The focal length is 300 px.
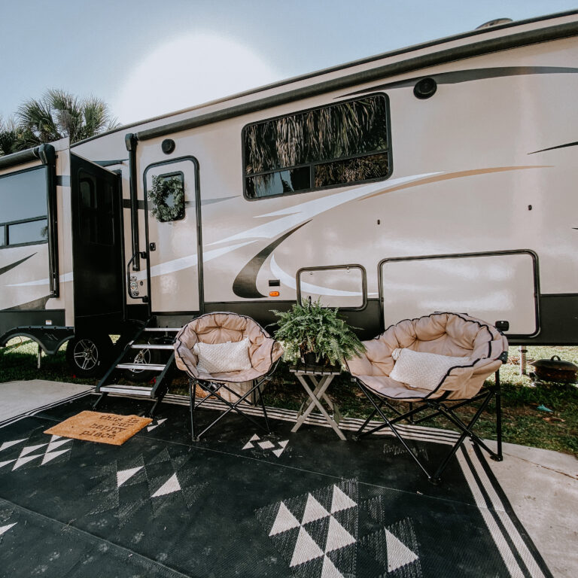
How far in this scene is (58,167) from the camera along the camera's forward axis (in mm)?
3178

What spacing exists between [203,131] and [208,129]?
0.19ft

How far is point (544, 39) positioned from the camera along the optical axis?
2250 mm

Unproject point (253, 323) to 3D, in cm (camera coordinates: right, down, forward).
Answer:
(-34, 33, 283)

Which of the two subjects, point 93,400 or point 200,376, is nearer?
point 200,376

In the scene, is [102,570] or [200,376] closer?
[102,570]

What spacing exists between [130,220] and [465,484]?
12.7 ft

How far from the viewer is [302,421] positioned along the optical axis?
240cm

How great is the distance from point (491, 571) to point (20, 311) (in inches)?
179

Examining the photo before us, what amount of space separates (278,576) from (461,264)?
2.33m

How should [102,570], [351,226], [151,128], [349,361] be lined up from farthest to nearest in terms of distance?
[151,128]
[351,226]
[349,361]
[102,570]

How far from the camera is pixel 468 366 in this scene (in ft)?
5.78

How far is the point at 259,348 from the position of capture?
271 centimetres

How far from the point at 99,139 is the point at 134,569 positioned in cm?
413

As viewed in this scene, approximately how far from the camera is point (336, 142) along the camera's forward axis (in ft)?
8.96

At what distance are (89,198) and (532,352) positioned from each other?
20.6 ft

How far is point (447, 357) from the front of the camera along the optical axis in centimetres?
217

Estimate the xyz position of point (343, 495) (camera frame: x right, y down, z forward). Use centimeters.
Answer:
(31, 117, 170)

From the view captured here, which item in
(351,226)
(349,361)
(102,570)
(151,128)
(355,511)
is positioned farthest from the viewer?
(151,128)

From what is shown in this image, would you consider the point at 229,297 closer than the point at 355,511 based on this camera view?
No

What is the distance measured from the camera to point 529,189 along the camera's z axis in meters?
2.31

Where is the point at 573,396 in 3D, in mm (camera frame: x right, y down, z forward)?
(2735, 1037, 2895)

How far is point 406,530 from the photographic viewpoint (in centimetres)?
145
